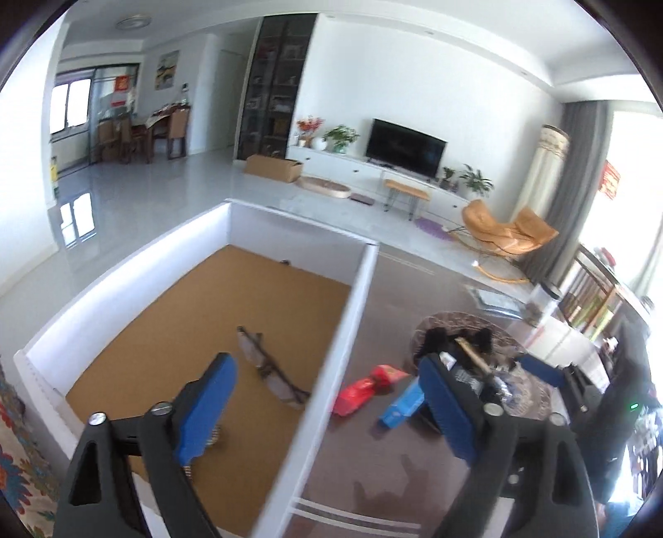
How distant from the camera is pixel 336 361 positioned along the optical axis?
0.841ft

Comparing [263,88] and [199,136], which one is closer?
[263,88]

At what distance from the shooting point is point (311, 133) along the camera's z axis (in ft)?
9.074

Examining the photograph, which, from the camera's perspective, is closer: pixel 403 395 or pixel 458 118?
pixel 403 395

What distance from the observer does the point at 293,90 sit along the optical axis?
2.463 m

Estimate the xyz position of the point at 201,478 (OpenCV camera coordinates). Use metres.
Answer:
(-0.132, 0.204, 0.191)

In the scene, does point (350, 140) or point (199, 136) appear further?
point (199, 136)

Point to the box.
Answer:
(356, 315)

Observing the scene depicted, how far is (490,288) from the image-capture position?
642 mm

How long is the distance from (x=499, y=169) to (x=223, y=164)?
143.96 inches

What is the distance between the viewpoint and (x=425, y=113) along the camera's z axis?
2270 millimetres

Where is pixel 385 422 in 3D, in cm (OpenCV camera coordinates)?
(7.9, 17.6, 29.3)

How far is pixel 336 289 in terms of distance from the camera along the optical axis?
0.494 m

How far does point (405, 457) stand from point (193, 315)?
370 millimetres

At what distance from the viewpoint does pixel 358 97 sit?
2402mm

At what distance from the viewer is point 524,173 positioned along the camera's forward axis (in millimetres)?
2160

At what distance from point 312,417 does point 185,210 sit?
2.199 metres

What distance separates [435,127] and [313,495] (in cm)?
322.9
